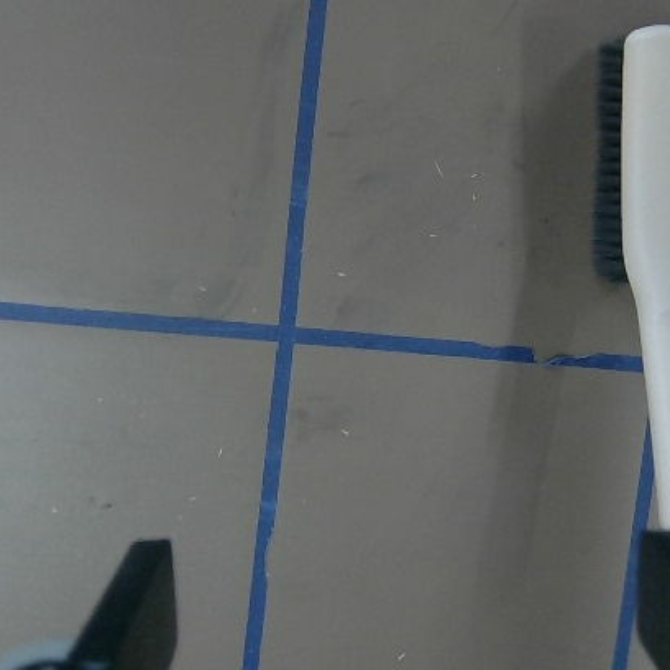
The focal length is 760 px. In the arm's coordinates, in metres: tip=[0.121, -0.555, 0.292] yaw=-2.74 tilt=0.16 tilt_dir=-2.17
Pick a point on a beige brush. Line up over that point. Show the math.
Beige brush: pixel (652, 243)
Going straight down, the gripper lands at: (302, 368)
Error right in the picture ~ 0.188 m
Error up in the picture ~ 0.069 m
Picture right, in the arm's axes = (cos(yaw), sin(yaw)) = (cos(-2.74), sin(-2.74)) = (-0.920, -0.391)
Picture up, in the arm's axes = (-sin(yaw), cos(yaw)) = (0.391, -0.920)
Move = error right * picture right + error up * picture up = 0.188 * (-0.920, -0.391) + 0.069 * (0.391, -0.920) = (-0.146, -0.137) m
Goal = tip + move = (0.121, -0.555) + (-0.146, -0.137) = (-0.025, -0.692) m
Distance to move = sqrt((-0.146)**2 + (-0.137)**2) = 0.200 m
Lined up already (within 0.02 m)? 0.200 >= 0.02, so no
